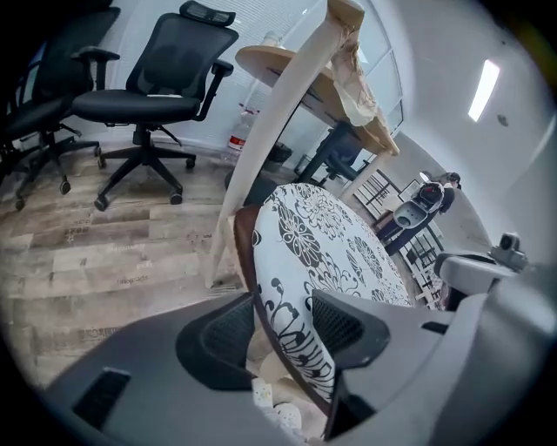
Pixel [181, 179] appears at a camera distance of 66 centimeters.
Pixel [298, 211] appears at a camera distance of 20 centimeters.
Pixel [160, 192] appears at a camera distance of 53 centimeters.
Pixel [248, 121] appears at a camera distance of 89 centimeters.
